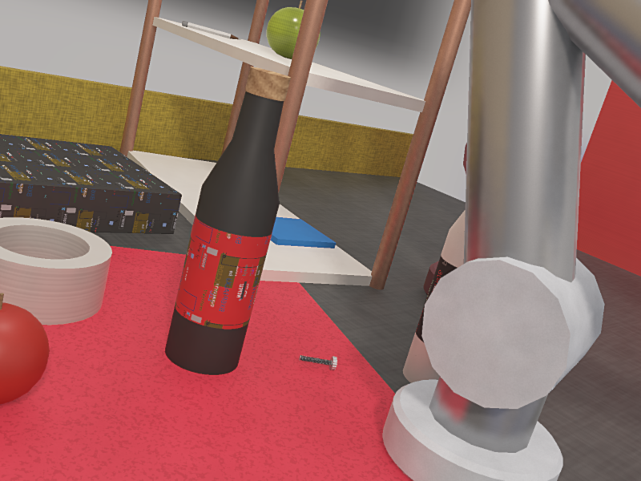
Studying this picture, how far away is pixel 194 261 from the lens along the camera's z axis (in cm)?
52.1

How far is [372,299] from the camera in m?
0.81

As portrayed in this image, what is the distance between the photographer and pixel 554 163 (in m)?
0.44

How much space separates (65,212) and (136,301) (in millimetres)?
176

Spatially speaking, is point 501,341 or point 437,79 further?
point 437,79

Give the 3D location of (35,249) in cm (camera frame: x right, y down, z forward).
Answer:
(-25.1, 0.8, 61.6)

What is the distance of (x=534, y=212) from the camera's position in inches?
17.28

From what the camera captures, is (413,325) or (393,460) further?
(413,325)

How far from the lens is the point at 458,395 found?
47.5 cm

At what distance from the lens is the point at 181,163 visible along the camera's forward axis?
1151 mm

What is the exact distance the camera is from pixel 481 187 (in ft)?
1.49

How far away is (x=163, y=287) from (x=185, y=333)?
0.16m

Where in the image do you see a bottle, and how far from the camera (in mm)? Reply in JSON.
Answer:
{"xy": [230, 236], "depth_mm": 507}

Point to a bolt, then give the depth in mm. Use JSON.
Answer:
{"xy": [320, 361], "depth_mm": 598}

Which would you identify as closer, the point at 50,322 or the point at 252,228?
the point at 252,228

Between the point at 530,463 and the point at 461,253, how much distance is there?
0.18 metres

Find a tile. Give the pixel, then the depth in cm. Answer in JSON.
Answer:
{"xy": [299, 234], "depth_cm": 90.6}

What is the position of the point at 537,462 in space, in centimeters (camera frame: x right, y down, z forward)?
(14.7, 15.0, 47.4)

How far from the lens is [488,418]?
466 millimetres

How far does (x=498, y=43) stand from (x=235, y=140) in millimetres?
193
